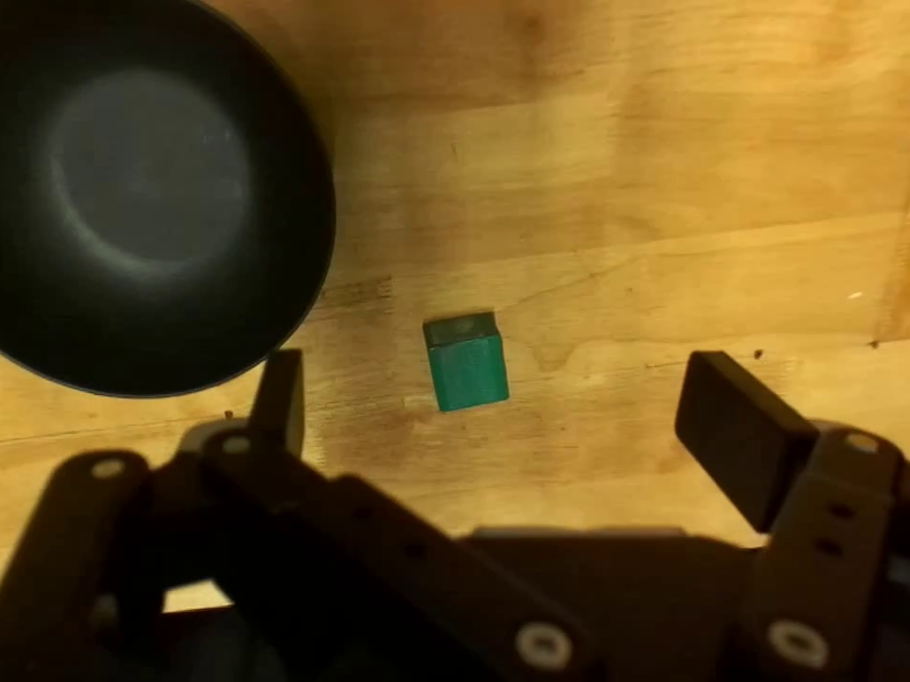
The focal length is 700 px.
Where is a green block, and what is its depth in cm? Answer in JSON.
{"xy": [467, 371], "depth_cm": 35.9}
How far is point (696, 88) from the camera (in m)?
0.32
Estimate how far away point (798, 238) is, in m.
0.35
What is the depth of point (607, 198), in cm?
34.5
